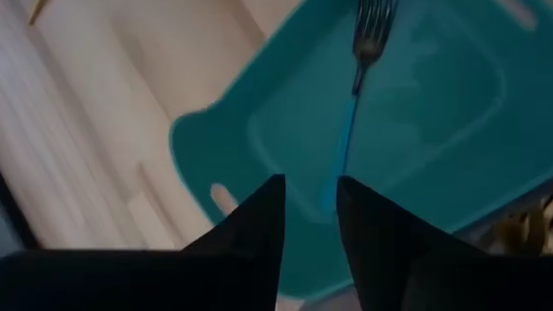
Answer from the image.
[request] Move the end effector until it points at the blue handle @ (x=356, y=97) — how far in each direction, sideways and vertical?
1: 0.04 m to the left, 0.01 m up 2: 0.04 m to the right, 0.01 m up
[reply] 2
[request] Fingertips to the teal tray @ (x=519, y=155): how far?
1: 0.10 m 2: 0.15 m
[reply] 2
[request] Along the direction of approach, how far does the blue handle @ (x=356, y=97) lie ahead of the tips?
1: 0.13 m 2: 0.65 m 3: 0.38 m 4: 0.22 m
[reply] 1
